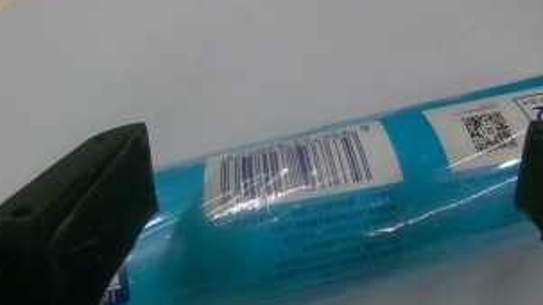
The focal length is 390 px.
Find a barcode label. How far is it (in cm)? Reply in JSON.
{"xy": [339, 160], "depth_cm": 12.4}
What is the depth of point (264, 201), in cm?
11.7
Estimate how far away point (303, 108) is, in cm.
20.5
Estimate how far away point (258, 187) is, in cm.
12.0
